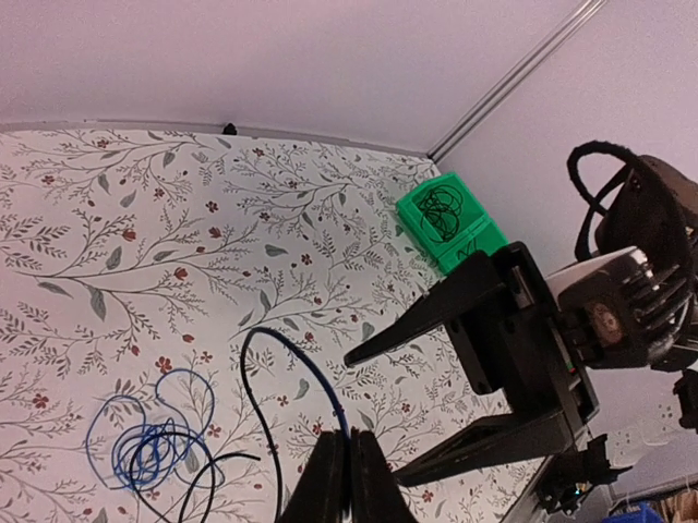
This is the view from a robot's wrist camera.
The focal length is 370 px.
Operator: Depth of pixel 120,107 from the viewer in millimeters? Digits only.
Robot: 428
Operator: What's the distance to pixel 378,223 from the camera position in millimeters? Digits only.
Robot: 625
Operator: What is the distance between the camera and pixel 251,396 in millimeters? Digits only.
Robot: 354
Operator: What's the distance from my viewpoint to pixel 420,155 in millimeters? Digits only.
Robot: 913
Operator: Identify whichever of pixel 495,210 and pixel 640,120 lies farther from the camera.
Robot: pixel 495,210
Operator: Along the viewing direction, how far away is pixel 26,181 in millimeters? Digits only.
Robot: 310
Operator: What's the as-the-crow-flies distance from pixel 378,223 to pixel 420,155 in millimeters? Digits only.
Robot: 378
